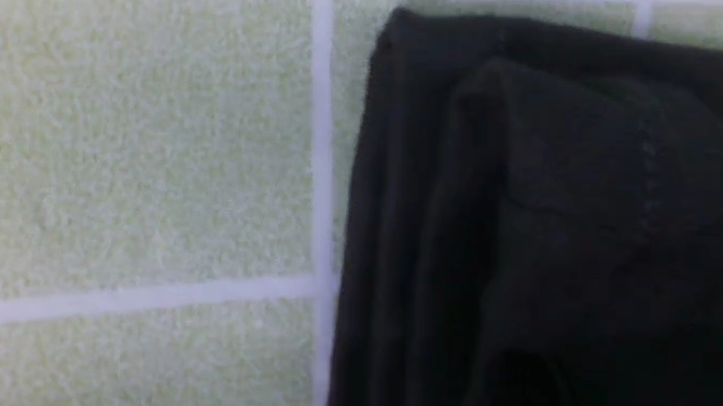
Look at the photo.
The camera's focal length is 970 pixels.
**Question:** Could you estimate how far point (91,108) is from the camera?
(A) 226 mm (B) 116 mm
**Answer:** B

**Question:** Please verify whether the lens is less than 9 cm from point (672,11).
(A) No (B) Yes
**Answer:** A

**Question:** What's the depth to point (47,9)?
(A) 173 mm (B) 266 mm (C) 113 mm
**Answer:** C

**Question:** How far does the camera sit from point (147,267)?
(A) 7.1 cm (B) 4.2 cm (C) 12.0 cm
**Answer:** C

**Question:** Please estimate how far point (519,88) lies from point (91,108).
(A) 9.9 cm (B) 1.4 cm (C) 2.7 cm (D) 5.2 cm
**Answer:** D

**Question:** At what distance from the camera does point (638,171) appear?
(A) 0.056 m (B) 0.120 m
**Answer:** B

